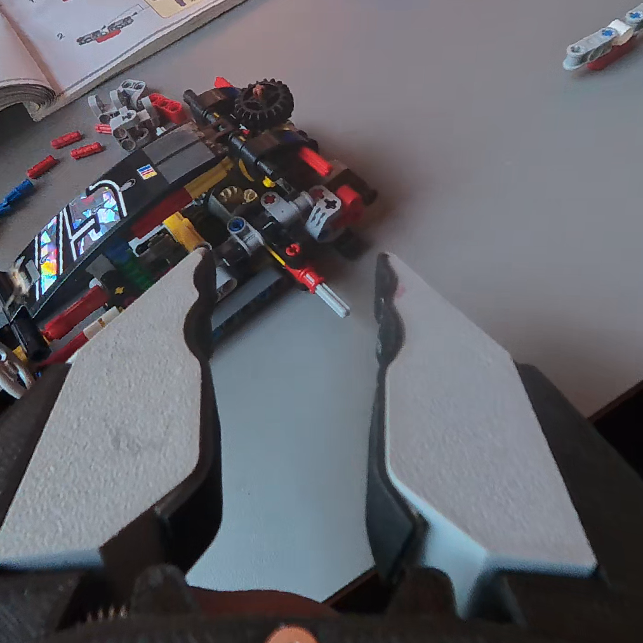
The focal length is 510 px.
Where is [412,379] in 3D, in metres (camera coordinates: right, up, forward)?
(0.016, -0.010, 0.091)

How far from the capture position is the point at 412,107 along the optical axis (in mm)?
240

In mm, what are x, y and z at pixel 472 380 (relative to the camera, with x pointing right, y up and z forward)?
(26, -10, 91)

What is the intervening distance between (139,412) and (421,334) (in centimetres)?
5.4

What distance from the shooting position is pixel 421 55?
0.255m

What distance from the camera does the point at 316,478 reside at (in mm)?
172

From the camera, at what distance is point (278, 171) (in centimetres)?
17.0

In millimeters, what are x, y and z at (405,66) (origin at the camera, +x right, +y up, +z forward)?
(41, 129, 253)

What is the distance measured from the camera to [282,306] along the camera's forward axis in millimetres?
202

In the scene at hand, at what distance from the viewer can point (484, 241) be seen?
0.668 ft

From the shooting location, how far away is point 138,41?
285mm

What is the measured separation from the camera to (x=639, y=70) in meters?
0.231

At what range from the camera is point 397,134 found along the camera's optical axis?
0.234m
